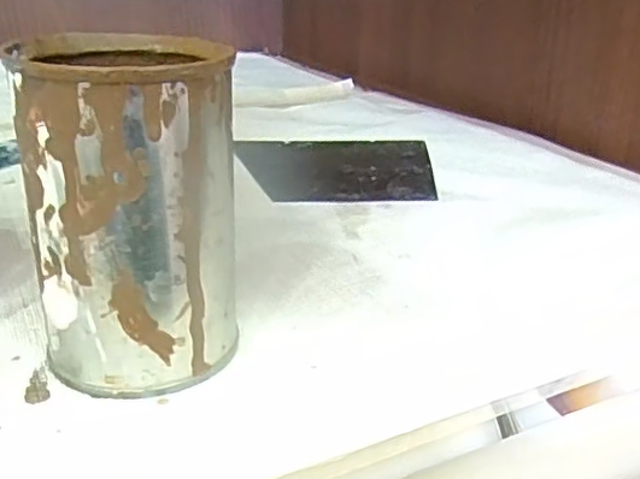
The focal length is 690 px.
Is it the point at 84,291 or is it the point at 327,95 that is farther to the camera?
the point at 327,95

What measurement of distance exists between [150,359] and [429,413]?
74 millimetres

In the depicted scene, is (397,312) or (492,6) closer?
(397,312)

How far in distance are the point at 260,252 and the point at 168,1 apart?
535 millimetres

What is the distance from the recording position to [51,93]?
15.2 centimetres

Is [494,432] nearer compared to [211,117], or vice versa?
[211,117]

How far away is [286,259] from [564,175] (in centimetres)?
17.3

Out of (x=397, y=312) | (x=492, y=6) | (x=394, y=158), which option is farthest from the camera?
(x=492, y=6)

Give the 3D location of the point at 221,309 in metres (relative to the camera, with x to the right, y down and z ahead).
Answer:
(-0.027, 0.019, 0.188)

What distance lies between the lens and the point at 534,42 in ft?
1.447

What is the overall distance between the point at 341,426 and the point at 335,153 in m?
0.230

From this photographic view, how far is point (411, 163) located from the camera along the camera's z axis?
0.366 m

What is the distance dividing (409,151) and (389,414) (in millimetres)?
231

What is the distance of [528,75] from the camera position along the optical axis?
17.79 inches

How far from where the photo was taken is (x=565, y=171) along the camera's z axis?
354 millimetres

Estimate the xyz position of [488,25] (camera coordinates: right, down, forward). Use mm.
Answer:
(119, -152, 483)

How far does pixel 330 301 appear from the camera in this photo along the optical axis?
22.5 cm

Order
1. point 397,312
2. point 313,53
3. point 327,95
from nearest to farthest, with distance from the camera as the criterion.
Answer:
point 397,312 < point 327,95 < point 313,53

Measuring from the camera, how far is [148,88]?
0.152m

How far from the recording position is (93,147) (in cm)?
15.6

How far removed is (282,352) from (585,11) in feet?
1.018

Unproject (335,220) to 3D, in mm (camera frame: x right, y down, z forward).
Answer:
(7, -8, 287)

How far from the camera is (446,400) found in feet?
0.604
